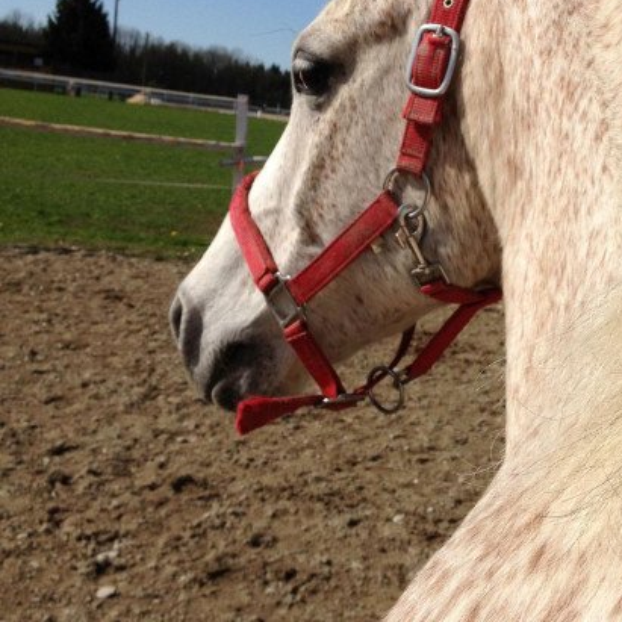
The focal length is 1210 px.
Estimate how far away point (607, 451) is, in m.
0.692
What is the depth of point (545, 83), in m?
0.908
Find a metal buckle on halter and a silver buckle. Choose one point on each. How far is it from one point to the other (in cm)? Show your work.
Metal buckle on halter: at (415, 247), depth ≈ 100.1 cm
Silver buckle: at (450, 59), depth ≈ 94.7 cm
Gap in the image plane ≈ 14.9 cm
Depth gap = 100.1 - 94.7 = 5.4 cm
Total distance = sqrt(gap in the image plane^2 + depth gap^2) = sqrt(14.9^2 + 5.4^2) = 15.8 cm
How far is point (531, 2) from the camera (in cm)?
92.2
